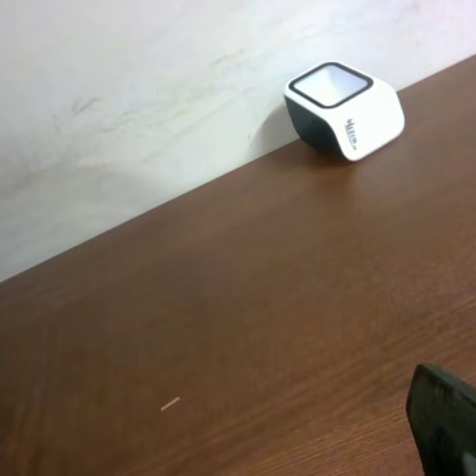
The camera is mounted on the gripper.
**For my lab report, what is the width of the small rounded scanner? Roughly is fine.**
117 millimeters.

**How far does the camera sit from the small rounded scanner? Roughly is fine.**
473 millimeters.

